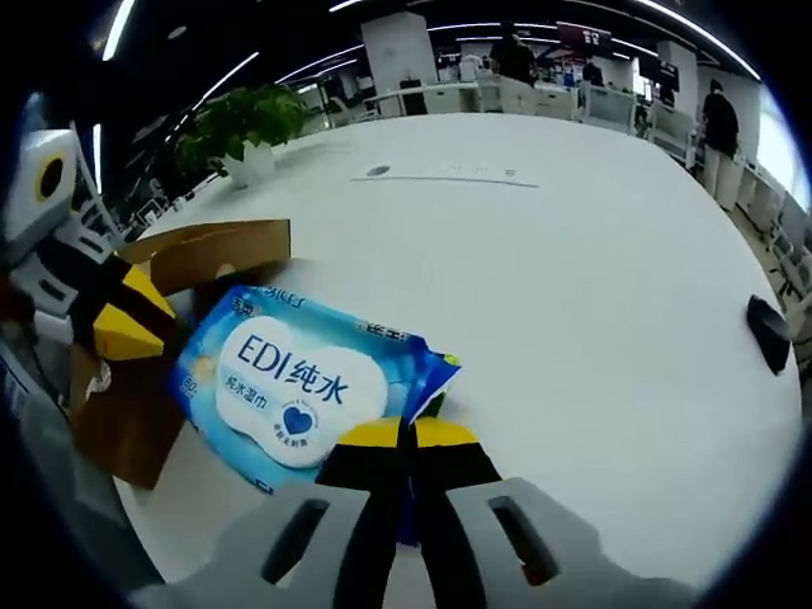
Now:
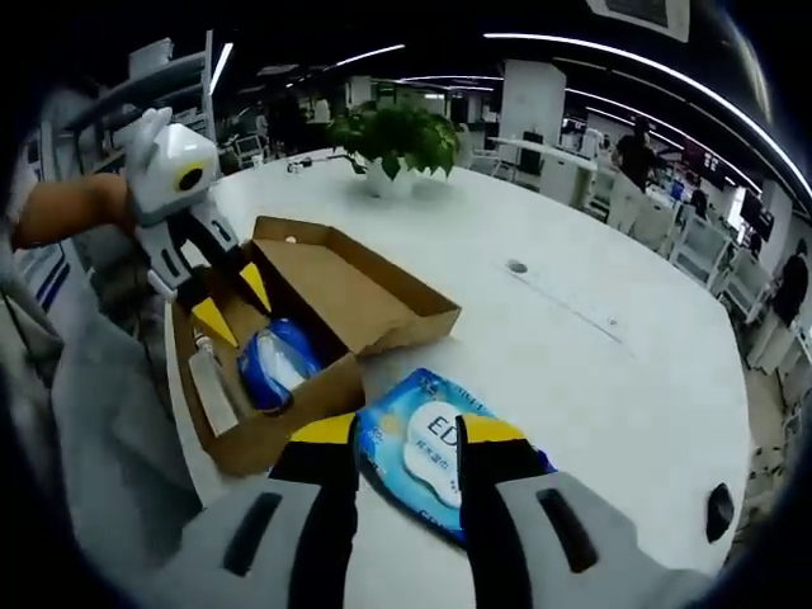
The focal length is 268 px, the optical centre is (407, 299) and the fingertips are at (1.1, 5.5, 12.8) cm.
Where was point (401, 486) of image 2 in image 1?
[228, 448]
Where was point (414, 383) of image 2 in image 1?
[227, 308]
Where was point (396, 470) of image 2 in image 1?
[217, 427]
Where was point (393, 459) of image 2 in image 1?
[211, 413]
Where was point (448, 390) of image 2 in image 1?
[263, 299]
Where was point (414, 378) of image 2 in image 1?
[227, 302]
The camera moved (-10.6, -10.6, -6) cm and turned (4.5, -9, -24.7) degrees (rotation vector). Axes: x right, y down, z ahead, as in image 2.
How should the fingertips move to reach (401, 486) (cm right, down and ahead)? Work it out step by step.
Match in image 1: (228, 448)
Lens distortion: too large to triangulate
Depth by eye ≈ 17.8 cm
Right of the camera ≈ -0.5 cm
Down from the camera ≈ 15.1 cm
From the fingertips = (right, down, depth) - fingertips = (-0.5, 15.1, 17.8) - (1.1, 5.5, 12.8) = (-1.6, 9.6, 5.0) cm
Between the fingers? no
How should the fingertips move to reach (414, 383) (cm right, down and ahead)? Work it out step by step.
Match in image 1: (227, 308)
Lens distortion: too large to triangulate
Depth by eye ≈ 25.1 cm
Right of the camera ≈ 0.6 cm
Down from the camera ≈ 8.2 cm
From the fingertips = (right, down, depth) - fingertips = (0.6, 8.2, 25.1) - (1.1, 5.5, 12.8) = (-0.5, 2.7, 12.3) cm
Between the fingers? no
